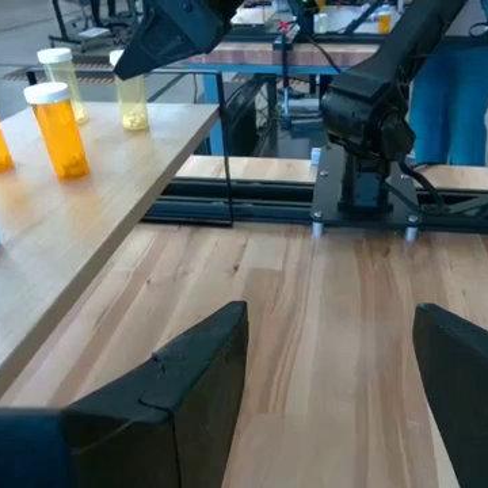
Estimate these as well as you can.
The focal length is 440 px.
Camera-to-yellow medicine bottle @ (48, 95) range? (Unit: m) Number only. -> 0.278
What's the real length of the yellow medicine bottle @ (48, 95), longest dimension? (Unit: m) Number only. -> 0.063
